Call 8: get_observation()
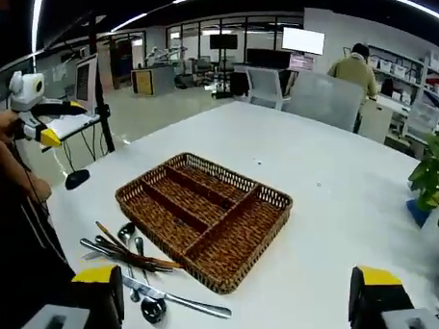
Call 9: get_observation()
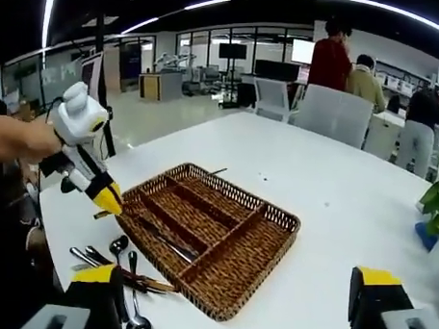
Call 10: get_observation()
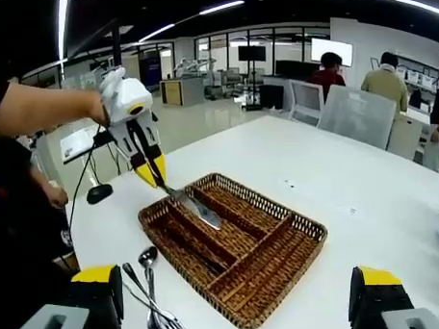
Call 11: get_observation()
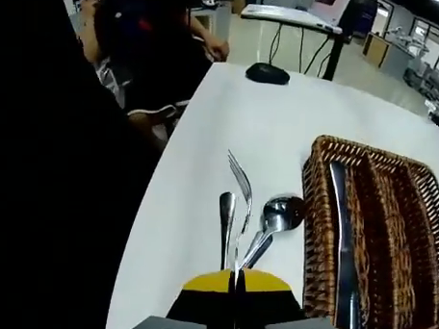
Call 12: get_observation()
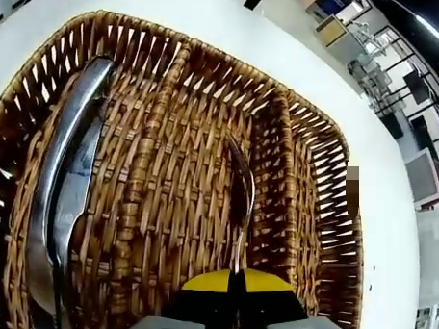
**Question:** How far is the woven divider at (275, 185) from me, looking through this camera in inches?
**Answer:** about 5.0 inches

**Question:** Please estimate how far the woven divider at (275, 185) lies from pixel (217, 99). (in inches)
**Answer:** about 3.6 inches

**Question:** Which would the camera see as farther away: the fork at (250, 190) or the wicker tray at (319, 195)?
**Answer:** the wicker tray

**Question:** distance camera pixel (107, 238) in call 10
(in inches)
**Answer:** about 17.0 inches

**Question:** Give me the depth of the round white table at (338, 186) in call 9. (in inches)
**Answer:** about 22.8 inches

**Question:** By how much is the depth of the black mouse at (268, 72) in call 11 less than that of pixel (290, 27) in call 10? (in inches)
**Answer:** 170.3 inches

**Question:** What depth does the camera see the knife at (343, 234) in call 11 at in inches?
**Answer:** about 7.2 inches

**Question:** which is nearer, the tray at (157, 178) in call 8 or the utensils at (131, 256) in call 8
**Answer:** the utensils

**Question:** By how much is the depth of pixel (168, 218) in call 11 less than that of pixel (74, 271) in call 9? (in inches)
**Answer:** 3.0 inches

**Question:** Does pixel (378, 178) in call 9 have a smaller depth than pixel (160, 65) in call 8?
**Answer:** yes

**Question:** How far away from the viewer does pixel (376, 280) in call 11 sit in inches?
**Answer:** about 5.6 inches

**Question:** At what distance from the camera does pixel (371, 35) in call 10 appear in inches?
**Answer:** about 117.7 inches

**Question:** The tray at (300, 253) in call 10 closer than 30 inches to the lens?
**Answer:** yes

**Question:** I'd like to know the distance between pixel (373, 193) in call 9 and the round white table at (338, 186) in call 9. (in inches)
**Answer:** about 5.8 inches

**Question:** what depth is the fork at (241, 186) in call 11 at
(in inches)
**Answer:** about 9.6 inches

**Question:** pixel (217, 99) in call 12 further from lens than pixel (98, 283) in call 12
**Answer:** yes

